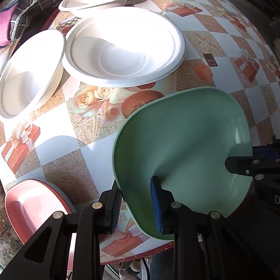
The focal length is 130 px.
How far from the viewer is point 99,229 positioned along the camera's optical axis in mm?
63

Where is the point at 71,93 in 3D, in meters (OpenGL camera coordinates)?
(-0.089, 0.062, -0.149)

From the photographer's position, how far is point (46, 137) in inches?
5.69

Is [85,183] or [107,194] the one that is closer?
[107,194]

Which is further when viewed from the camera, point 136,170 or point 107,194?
point 136,170

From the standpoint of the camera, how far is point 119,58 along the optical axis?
0.155 metres

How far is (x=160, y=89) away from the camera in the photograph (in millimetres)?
158

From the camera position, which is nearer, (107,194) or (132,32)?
(107,194)

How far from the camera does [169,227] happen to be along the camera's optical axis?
6.6cm

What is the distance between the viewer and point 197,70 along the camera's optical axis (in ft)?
0.537

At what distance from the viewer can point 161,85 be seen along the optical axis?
0.159 m

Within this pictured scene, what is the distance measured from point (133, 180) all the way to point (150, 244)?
0.400ft

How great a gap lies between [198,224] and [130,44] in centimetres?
21.7

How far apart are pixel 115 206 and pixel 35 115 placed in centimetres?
16.7

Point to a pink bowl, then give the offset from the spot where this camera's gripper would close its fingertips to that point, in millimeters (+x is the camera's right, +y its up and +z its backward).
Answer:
(32, 206), offset (-167, -62, -9)

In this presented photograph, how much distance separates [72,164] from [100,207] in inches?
3.70

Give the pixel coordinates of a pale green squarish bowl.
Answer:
(183, 150)

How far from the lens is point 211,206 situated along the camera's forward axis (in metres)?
0.133

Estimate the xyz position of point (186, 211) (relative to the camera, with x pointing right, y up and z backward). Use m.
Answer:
(0.030, -0.044, -0.070)
